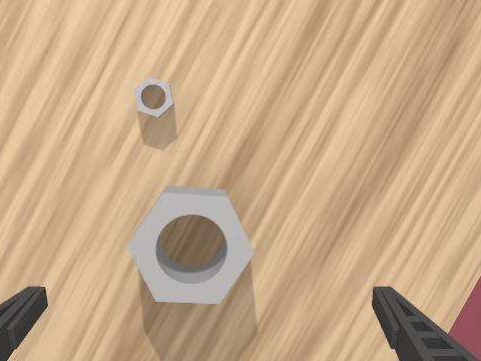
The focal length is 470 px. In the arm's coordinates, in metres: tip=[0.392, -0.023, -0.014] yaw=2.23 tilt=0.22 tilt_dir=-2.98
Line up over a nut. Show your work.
Nut: pixel (180, 277)
Going straight down, the gripper lands at: (205, 239)
Offset right in the image ≈ -0.009 m
Offset up in the image ≈ -0.010 m
Image right, in the arm's axes = (cos(yaw), sin(yaw)) = (cos(2.23), sin(2.23)) = (-0.612, 0.790)
Image up, in the arm's axes = (-sin(yaw), cos(yaw)) = (-0.790, -0.612)
Move = offset right · image right + offset up · image up = -0.009 · (-0.612, 0.790) + (-0.010) · (-0.790, -0.612) = (0.013, -0.001) m
Target = tip + move = (0.392, -0.023) + (0.013, -0.001) = (0.405, -0.024) m
Length of the move = √(0.013² + (-0.001)²) = 0.013 m
Already lined up (within 0.02 m)? 0.013 < 0.02, so yes
